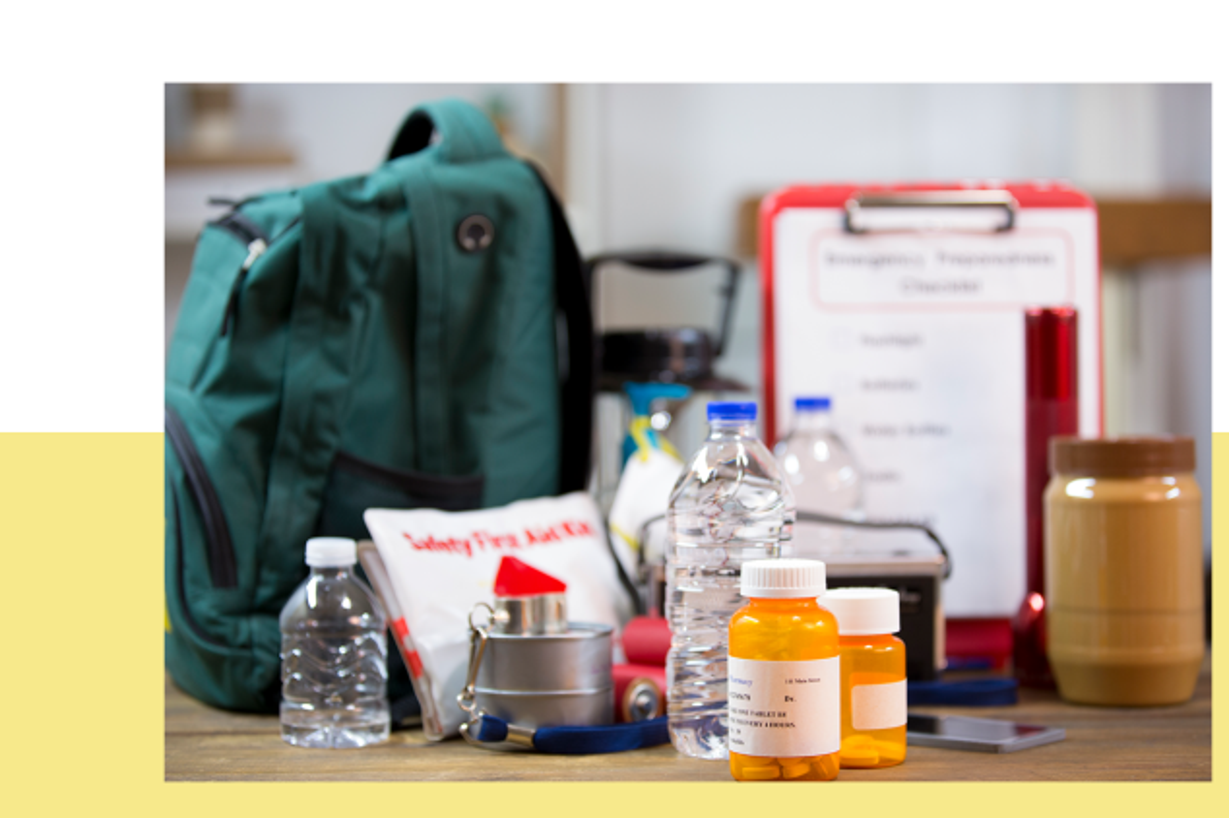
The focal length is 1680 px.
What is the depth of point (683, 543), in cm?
93.1
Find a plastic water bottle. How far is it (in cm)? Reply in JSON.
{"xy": [710, 566], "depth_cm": 92.0}
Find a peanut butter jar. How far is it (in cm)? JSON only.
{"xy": [1123, 570], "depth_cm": 98.2}
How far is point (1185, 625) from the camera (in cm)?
98.7
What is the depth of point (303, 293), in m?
1.002
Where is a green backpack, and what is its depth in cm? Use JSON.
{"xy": [363, 380], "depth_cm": 101.4}
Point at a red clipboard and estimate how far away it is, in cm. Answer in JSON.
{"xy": [857, 307], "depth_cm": 116.5}
